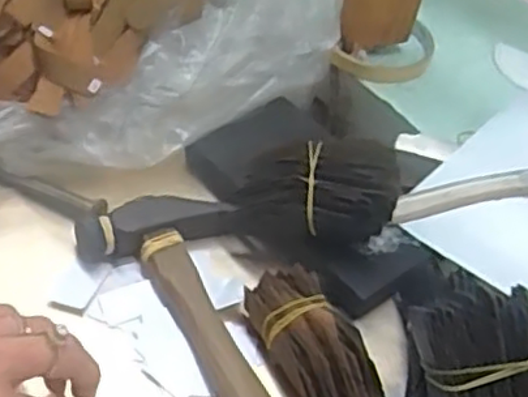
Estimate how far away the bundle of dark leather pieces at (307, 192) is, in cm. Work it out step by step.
Edges: (235, 193), (401, 192)
Real span ≈ 9.4 cm
Apparent span = √((401 - 235)² + (193 - 192)²) = 166 px
Focal length ≈ 790 px
Distance from the camera = focal length · real span / apparent span = 790 · 9.4 / 166 = 44.7 cm
